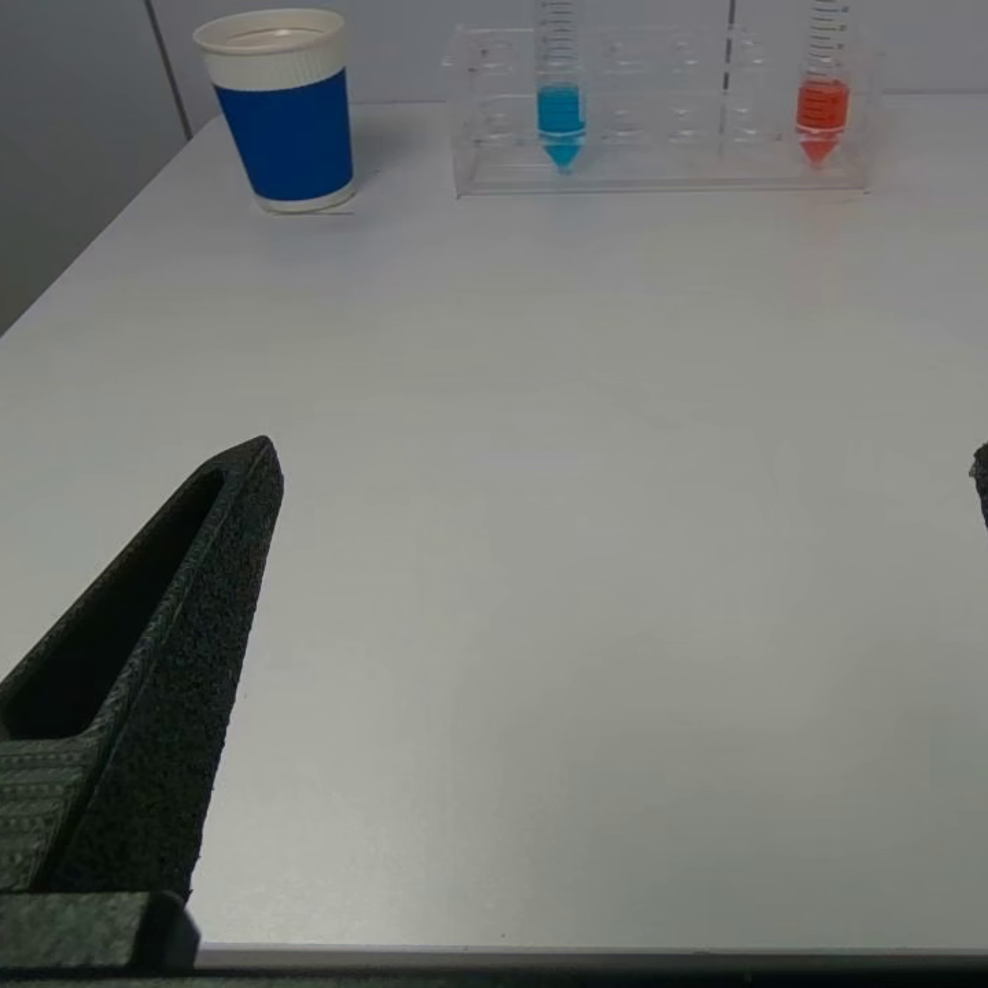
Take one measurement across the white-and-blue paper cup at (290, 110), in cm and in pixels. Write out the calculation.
Real size ≈ 6.5 cm
Edge pixels: (225, 115), (349, 107)
Size in pixels = √((349 − 225)² + (115 − 107)²) = 124 px
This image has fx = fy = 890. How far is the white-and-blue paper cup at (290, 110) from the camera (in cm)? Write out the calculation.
Depth = focal length × real size / size in pixels = 890 × 6.5 / 124 = 46.7 cm
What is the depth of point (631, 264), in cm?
44.6
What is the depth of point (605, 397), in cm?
36.2
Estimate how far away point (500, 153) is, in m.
0.527
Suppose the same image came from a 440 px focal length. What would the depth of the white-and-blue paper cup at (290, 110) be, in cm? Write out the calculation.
Depth = focal length × real size / size in pixels = 440 × 6.5 / 124 = 23.1 cm
